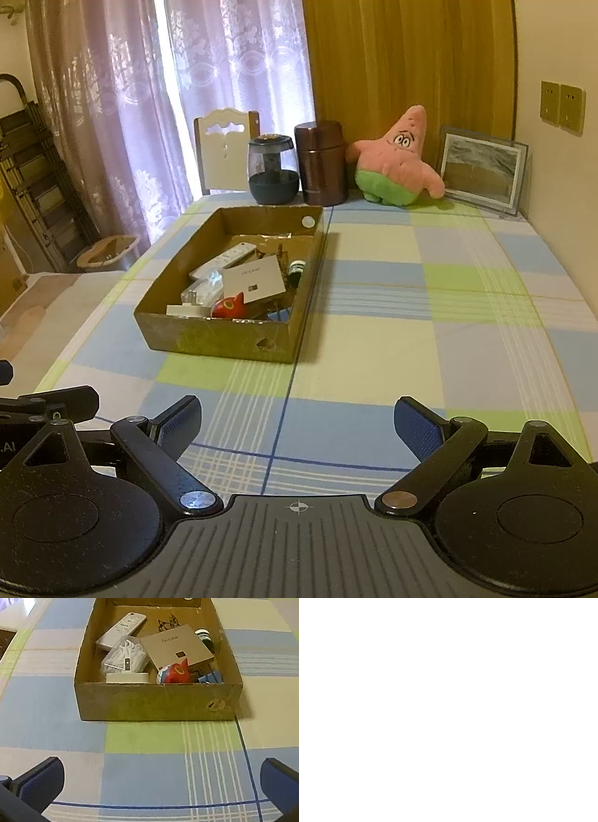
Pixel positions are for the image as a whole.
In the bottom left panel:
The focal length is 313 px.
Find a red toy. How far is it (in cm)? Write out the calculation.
Location: (174, 674)
Opposite edges: (158, 671), (189, 670)
Apparent size = sqrt((189 - 158)^2 + (671 - 670)^2) = 31 px
Actual size ≈ 3.9 cm
Depth = focal length * actual size / apparent size = 313 * 3.9 / 31 = 39.4 cm
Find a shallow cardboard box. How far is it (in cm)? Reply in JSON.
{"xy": [154, 704], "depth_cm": 39.3}
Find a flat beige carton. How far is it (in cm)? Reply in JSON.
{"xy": [177, 649], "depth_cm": 46.4}
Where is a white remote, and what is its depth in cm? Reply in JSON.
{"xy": [121, 626], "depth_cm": 55.6}
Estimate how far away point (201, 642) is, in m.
0.474
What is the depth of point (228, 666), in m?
0.442
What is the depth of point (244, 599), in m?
0.704
